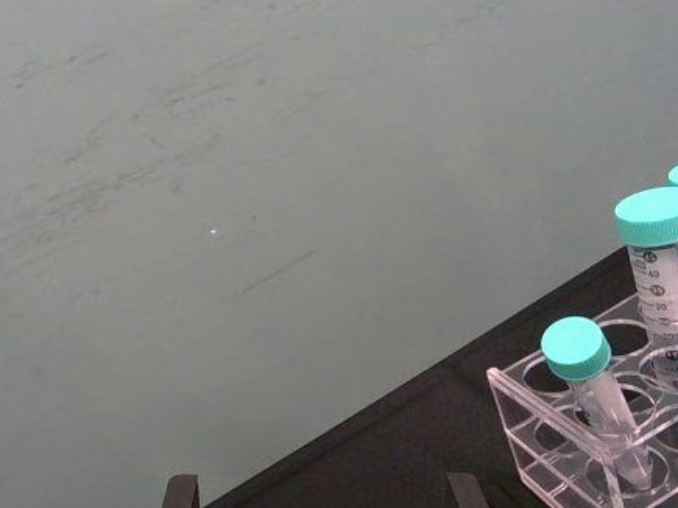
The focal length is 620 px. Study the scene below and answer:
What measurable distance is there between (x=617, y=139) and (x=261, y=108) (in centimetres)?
56.4

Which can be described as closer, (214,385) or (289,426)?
(214,385)

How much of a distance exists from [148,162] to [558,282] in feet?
2.14

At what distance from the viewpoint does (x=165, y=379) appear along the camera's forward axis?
0.74m

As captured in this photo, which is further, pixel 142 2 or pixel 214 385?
pixel 214 385

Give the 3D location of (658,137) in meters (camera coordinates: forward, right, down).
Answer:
(0.993, 0.493, -0.180)

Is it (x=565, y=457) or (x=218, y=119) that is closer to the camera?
(x=565, y=457)

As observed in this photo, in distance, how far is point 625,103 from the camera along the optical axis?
0.95 m

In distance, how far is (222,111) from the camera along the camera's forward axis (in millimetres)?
707

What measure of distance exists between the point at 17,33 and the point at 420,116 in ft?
1.59

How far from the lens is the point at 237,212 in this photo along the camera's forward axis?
739 millimetres

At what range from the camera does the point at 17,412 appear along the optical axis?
26.40 inches

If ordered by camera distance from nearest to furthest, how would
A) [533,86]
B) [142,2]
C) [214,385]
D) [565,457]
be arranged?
1. [565,457]
2. [142,2]
3. [214,385]
4. [533,86]

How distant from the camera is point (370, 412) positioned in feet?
1.88

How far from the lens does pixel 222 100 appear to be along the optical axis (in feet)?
2.31

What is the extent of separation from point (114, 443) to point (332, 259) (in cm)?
35.6

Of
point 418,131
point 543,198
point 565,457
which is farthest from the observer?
point 543,198

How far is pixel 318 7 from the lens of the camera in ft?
2.39

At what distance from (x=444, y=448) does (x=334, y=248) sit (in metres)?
0.35

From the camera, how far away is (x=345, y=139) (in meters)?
0.78

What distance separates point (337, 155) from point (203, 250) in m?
0.21

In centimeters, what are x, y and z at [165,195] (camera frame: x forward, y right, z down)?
(69.9, -20.1, -6.8)

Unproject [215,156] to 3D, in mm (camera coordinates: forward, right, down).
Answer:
(714, -146, -114)
